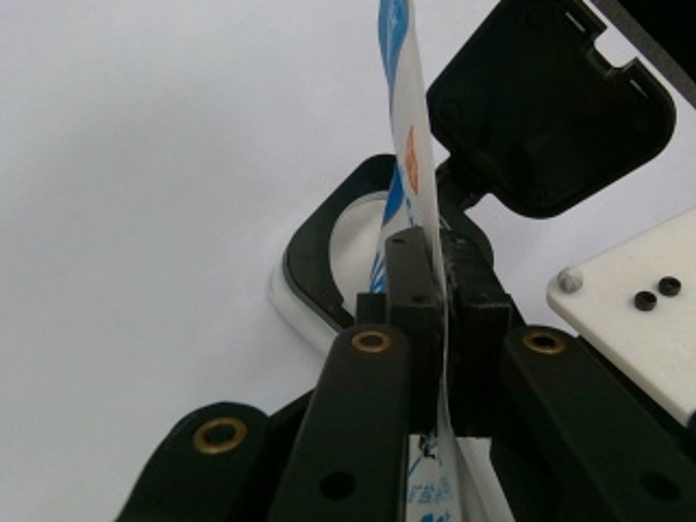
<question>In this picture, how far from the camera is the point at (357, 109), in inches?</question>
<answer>12</answer>
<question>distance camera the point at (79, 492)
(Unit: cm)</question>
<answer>22</answer>
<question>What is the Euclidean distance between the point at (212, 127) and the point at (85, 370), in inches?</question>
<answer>5</answer>
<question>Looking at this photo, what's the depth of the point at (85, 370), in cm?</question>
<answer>23</answer>
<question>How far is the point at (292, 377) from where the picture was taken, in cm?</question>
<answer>25</answer>
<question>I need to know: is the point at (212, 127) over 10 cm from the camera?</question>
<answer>Yes.</answer>
